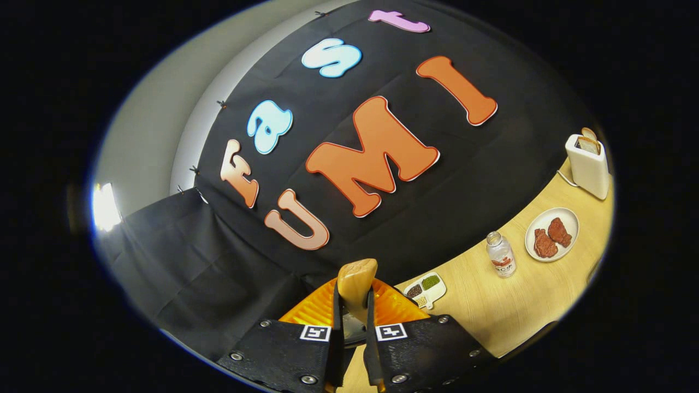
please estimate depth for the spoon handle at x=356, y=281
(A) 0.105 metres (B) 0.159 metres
(A)
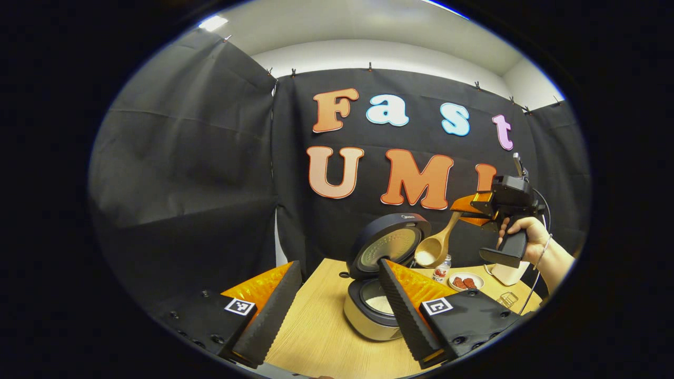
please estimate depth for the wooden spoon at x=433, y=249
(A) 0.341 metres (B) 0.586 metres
(A)
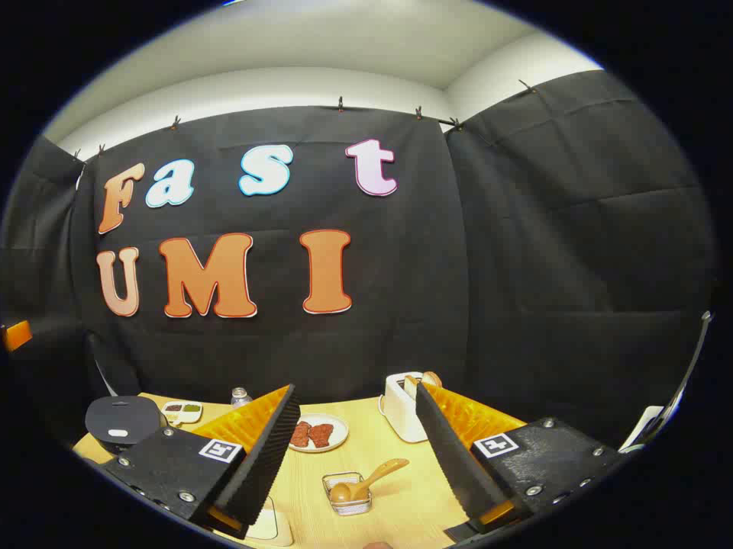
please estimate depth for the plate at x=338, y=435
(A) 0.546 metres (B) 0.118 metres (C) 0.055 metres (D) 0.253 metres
(A)
